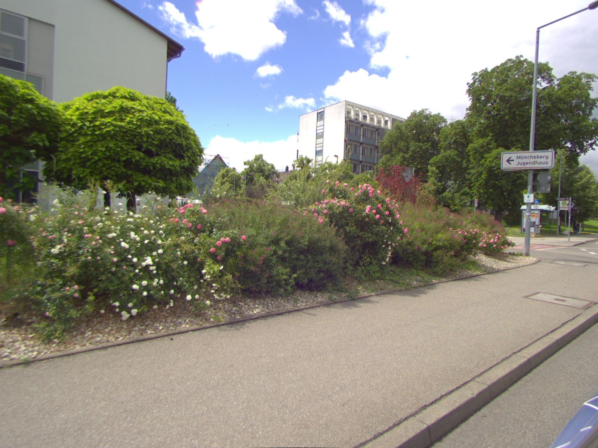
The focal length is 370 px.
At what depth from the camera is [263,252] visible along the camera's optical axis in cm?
534

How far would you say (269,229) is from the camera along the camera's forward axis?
5.87 metres

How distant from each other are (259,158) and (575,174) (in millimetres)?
43465

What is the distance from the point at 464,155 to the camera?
43.8m

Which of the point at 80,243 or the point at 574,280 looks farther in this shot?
the point at 574,280

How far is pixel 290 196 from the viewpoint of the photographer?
8.81 meters

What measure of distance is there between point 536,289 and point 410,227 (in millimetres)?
2665

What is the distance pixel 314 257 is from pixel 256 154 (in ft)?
178

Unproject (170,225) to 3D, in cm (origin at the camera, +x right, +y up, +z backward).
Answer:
(-186, -2, -536)

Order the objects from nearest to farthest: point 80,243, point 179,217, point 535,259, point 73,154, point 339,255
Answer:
point 80,243
point 179,217
point 339,255
point 73,154
point 535,259

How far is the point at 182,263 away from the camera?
17.9ft

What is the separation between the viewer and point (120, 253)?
442 cm

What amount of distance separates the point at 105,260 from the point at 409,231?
5969 mm

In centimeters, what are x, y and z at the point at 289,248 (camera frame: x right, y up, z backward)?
(-16, -37, -586)

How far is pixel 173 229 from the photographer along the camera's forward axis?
530cm

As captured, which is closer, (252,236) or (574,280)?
(252,236)

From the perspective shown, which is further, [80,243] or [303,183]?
[303,183]

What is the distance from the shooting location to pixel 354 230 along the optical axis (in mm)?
6791

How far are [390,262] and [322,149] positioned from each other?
57185mm

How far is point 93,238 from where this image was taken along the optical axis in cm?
410

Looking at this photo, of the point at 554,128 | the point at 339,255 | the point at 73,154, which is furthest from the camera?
the point at 554,128

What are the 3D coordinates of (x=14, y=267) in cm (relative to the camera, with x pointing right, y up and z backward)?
(-339, -50, -441)

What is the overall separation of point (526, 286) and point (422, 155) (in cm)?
4611
